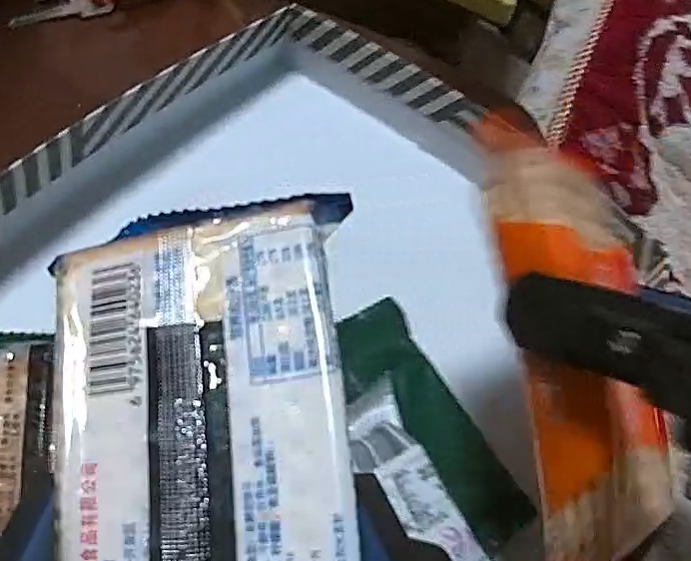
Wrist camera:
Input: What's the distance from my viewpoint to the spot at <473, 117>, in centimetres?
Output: 28.4 centimetres
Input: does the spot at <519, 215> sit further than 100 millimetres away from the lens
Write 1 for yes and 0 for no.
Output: 1
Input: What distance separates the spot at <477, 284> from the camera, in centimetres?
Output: 26.3 centimetres
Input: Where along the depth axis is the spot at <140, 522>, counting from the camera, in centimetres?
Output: 9.3 centimetres
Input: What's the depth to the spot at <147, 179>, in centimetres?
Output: 23.6 centimetres
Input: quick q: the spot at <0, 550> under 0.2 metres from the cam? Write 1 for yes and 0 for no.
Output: 1
